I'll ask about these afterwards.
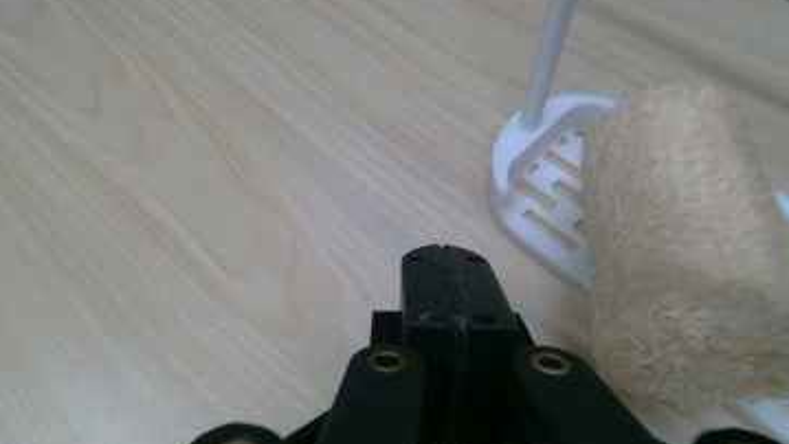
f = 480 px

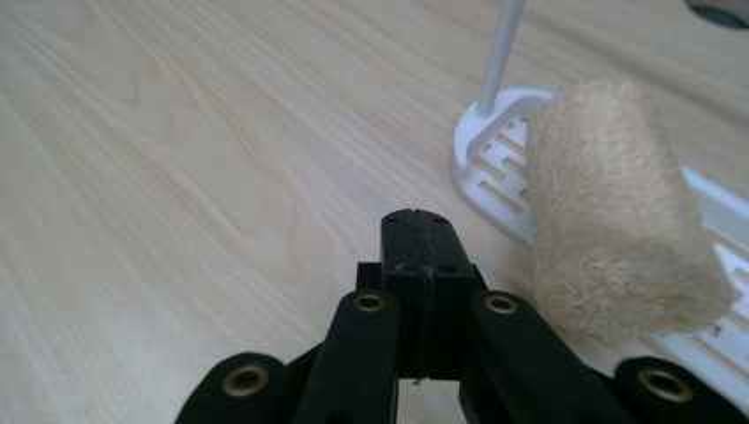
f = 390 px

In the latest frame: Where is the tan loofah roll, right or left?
right

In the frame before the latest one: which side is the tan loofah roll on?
right

